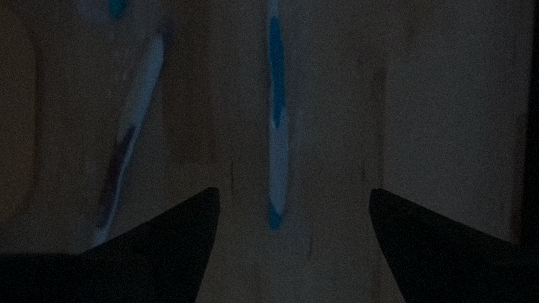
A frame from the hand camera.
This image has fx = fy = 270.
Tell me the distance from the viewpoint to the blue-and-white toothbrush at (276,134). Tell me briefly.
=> Looks like 159 mm.
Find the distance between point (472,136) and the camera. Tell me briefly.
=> Close to 170 mm.
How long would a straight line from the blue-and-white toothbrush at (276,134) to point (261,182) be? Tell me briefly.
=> Approximately 30 mm.
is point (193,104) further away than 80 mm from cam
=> Yes.
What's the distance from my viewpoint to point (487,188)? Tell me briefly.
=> 173 mm, roughly.
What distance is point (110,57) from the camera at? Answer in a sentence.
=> The depth is 150 mm.
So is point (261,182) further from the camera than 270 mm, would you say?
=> No.
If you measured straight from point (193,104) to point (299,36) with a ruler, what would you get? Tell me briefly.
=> Best guess: 73 mm.
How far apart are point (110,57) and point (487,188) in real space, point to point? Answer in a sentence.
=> They're about 241 mm apart.
